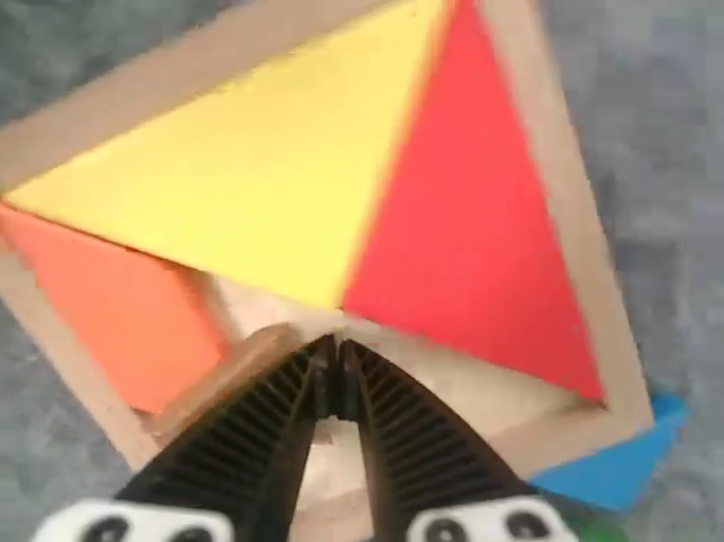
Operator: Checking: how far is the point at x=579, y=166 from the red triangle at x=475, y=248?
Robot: It's about 26 mm.
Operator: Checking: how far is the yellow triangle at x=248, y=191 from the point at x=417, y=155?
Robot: It's about 34 mm.
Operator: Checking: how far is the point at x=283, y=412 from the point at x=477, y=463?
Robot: It's about 38 mm.
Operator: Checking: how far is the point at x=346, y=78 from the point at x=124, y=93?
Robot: It's about 41 mm.
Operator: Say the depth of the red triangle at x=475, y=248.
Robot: Somewhere near 109 mm.
